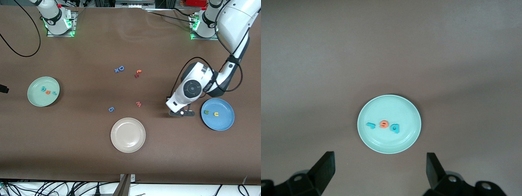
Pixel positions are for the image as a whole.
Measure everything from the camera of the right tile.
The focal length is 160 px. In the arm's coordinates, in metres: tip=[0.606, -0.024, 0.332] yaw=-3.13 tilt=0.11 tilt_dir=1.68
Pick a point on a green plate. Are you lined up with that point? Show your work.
Green plate: at (403, 106)
Going straight down, the gripper lands at: (386, 95)
Error right in the picture ≈ 0.053 m
Error up in the picture ≈ -0.040 m
Picture right, in the arm's axes = (cos(yaw), sin(yaw)) = (cos(-3.13), sin(-3.13)) = (-1.000, -0.012)
Picture up, in the arm's axes = (-sin(yaw), cos(yaw)) = (0.012, -1.000)
Move = error right × picture right + error up × picture up = 0.053 × (-1.000, -0.012) + (-0.040) × (0.012, -1.000) = (-0.053, 0.039) m
New position = tip + move = (0.606, -0.024) + (-0.053, 0.039) = (0.553, 0.015) m
Distance to move = √((-0.053)² + 0.039²) = 0.066 m
Lined up (within 0.02 m)? 0.066 ≥ 0.02, so no
